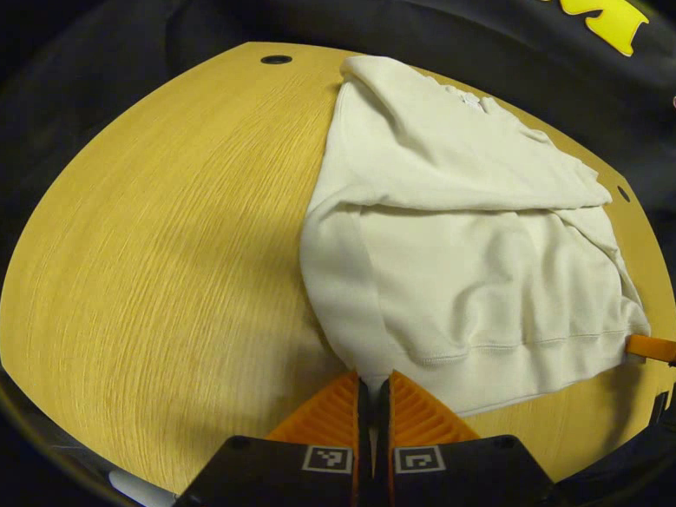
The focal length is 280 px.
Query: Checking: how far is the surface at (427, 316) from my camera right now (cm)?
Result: 16.5 centimetres.
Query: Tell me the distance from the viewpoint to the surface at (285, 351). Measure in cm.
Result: Depth: 15.7 centimetres.
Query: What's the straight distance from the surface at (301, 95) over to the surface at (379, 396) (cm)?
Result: Somewhere around 35.5 centimetres.
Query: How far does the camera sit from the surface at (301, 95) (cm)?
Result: I'd estimate 29.3 centimetres.
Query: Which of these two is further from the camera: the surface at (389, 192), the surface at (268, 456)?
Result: Farther: the surface at (389, 192)
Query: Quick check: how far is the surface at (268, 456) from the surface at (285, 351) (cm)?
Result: It's about 9.1 centimetres.
